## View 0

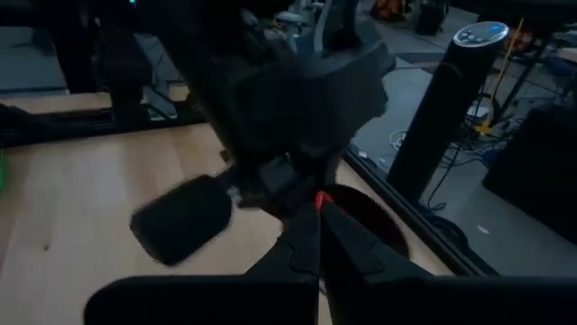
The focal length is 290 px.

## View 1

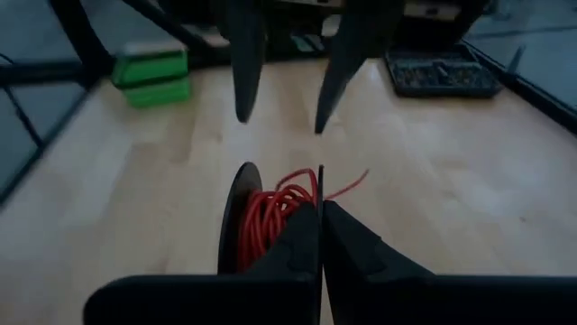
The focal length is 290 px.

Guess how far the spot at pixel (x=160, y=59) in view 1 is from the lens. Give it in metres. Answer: 0.542 meters
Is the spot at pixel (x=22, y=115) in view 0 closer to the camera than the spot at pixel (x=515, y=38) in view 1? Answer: yes
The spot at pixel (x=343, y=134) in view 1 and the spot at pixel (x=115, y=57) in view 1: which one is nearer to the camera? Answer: the spot at pixel (x=343, y=134) in view 1
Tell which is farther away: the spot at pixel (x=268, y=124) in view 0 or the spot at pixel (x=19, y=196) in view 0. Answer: the spot at pixel (x=19, y=196) in view 0
